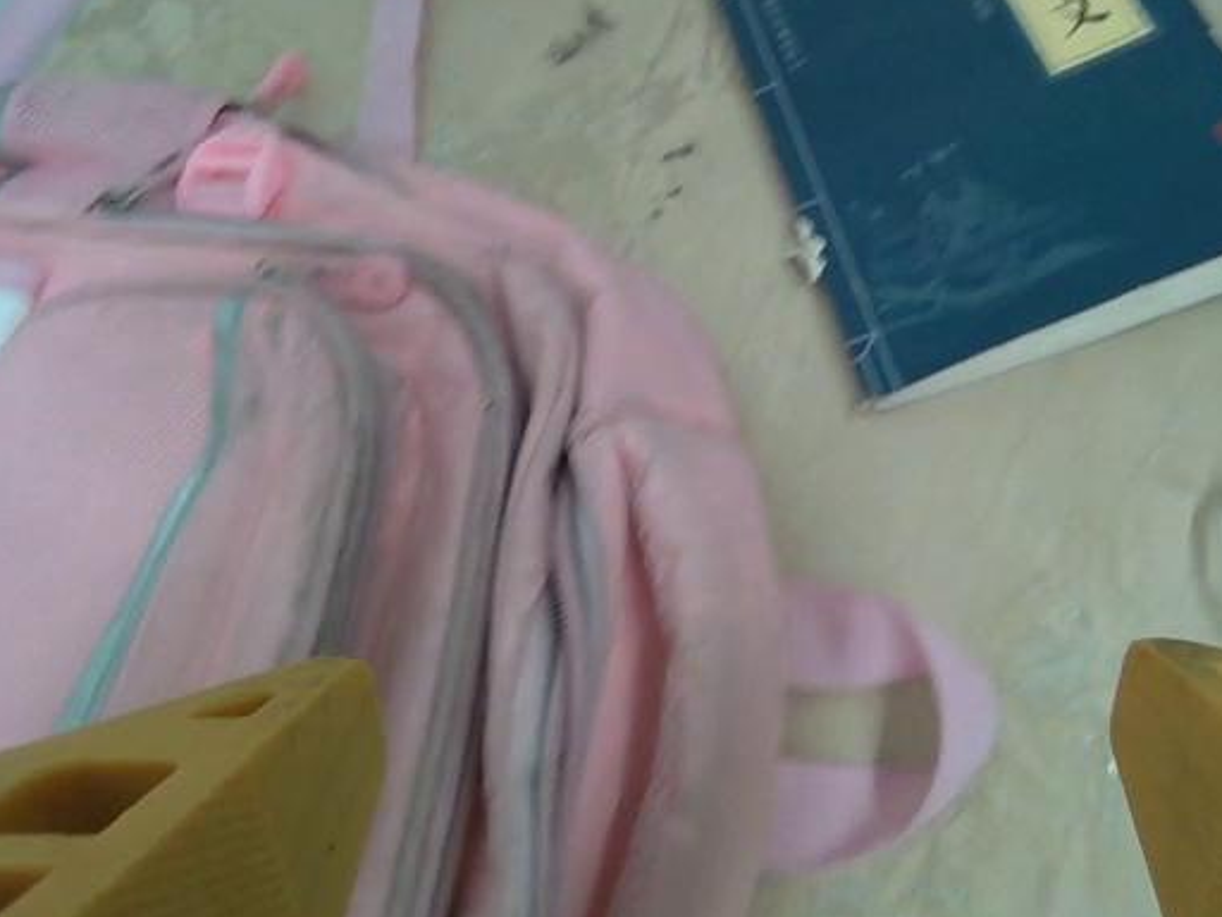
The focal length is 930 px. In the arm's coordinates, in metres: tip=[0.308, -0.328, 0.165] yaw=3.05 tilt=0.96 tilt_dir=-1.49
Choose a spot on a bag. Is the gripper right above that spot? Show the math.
Bag: at (289, 500)
Where the gripper would land: (881, 775)
Error right in the image ≈ -0.120 m
Error up in the image ≈ 0.052 m
Image right, in the arm's axes = (cos(yaw), sin(yaw)) = (cos(3.05), sin(3.05)) = (-0.996, 0.091)
Image up, in the arm's axes = (-sin(yaw), cos(yaw)) = (-0.091, -0.996)
Move = error right × image right + error up × image up = -0.120 × (-0.996, 0.091) + 0.052 × (-0.091, -0.996) = (0.115, -0.063) m
Goal = tip + move = (0.308, -0.328) + (0.115, -0.063) = (0.423, -0.391) m
Length of the move = √(0.115² + (-0.063)²) = 0.131 m
Lined up (within 0.02 m)? 0.131 ≥ 0.02, so no
